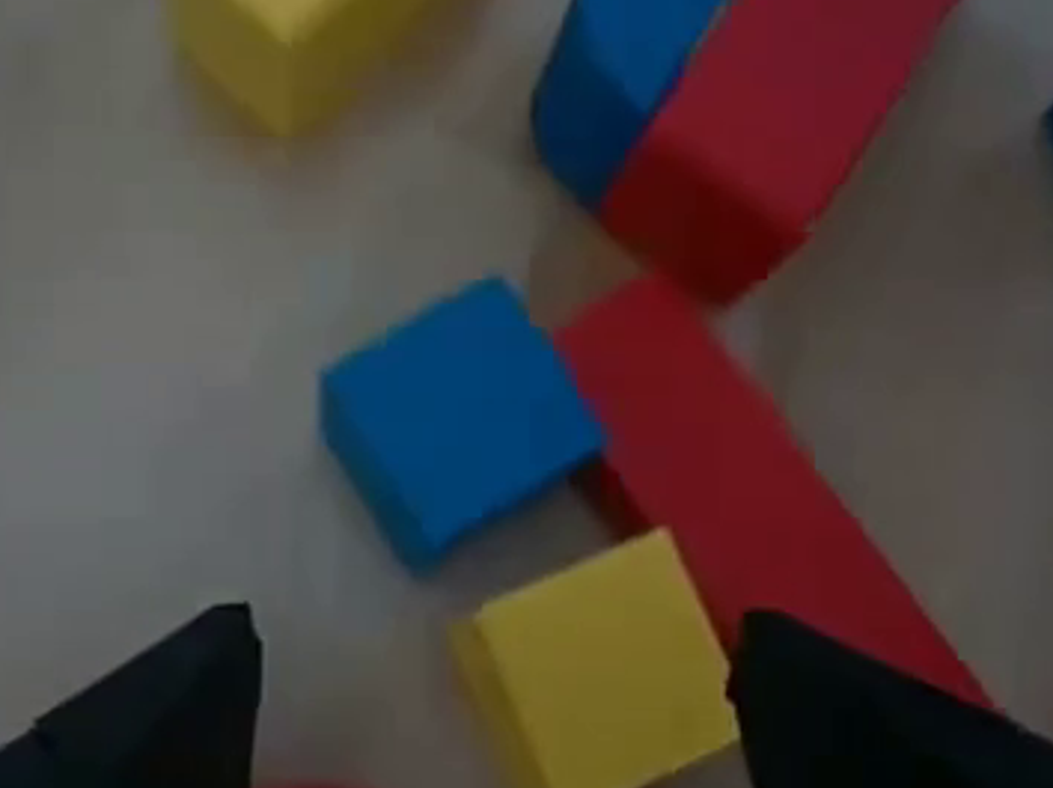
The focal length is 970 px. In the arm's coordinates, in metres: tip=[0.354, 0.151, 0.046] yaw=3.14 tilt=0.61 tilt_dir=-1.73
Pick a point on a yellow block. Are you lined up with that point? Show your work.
Yellow block: pixel (596, 670)
Where the gripper would land if lowered straight down: (424, 672)
Error right in the image ≈ 0.019 m
Error up in the image ≈ -0.001 m
Image right, in the arm's axes = (cos(yaw), sin(yaw)) = (cos(3.14), sin(3.14)) = (-1.000, 0.002)
Image up, in the arm's axes = (-sin(yaw), cos(yaw)) = (-0.002, -1.000)
Move = error right × image right + error up × image up = 0.019 × (-1.000, 0.002) + (-0.001) × (-0.002, -1.000) = (-0.019, 0.001) m
Goal = tip + move = (0.354, 0.151) + (-0.019, 0.001) = (0.335, 0.152) m
Length of the move = √((-0.019)² + 0.001²) = 0.019 m
Lined up (within 0.02 m)? 0.019 < 0.02, so yes
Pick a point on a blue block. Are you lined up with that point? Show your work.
Blue block: pixel (456, 417)
Where the gripper would land if lowered straight down: (424, 672)
Error right in the image ≈ 0.000 m
Error up in the image ≈ 0.033 m
Image right, in the arm's axes = (cos(yaw), sin(yaw)) = (cos(3.14), sin(3.14)) = (-1.000, 0.002)
Image up, in the arm's axes = (-sin(yaw), cos(yaw)) = (-0.002, -1.000)
Move = error right × image right + error up × image up = 0.000 × (-1.000, 0.002) + 0.033 × (-0.002, -1.000) = (0.000, -0.033) m
Goal = tip + move = (0.354, 0.151) + (0.000, -0.033) = (0.354, 0.118) m
Length of the move = √(0.000² + (-0.033)²) = 0.033 m
Lined up (within 0.02 m)? 0.033 ≥ 0.02, so no
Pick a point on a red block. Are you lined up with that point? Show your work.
Red block: pixel (706, 471)
Where the gripper would land if lowered straight down: (424, 672)
Error right in the image ≈ 0.042 m
Error up in the image ≈ 0.031 m
Image right, in the arm's axes = (cos(yaw), sin(yaw)) = (cos(3.14), sin(3.14)) = (-1.000, 0.002)
Image up, in the arm's axes = (-sin(yaw), cos(yaw)) = (-0.002, -1.000)
Move = error right × image right + error up × image up = 0.042 × (-1.000, 0.002) + 0.031 × (-0.002, -1.000) = (-0.042, -0.031) m
Goal = tip + move = (0.354, 0.151) + (-0.042, -0.031) = (0.312, 0.120) m
Length of the move = √((-0.042)² + (-0.031)²) = 0.052 m
Lined up (within 0.02 m)? 0.052 ≥ 0.02, so no
